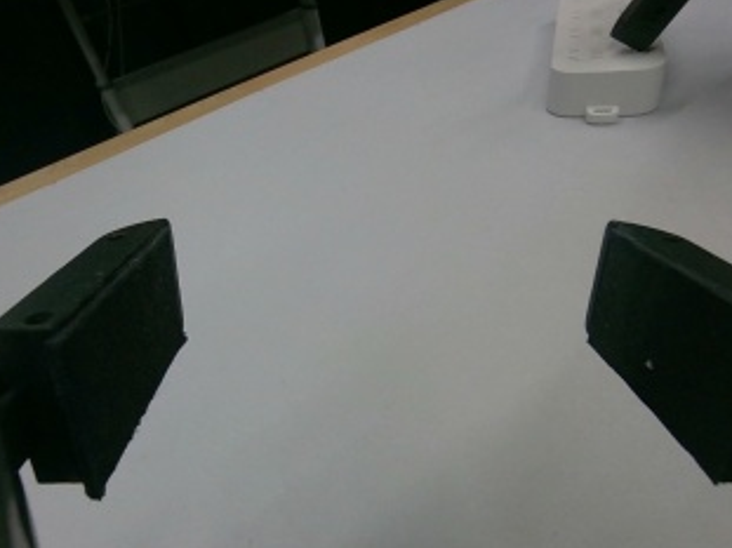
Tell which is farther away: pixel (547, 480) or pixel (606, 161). pixel (606, 161)
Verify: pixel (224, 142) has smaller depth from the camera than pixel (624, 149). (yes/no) no
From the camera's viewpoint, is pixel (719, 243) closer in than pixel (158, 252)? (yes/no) no
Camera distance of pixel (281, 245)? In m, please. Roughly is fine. 0.30 meters
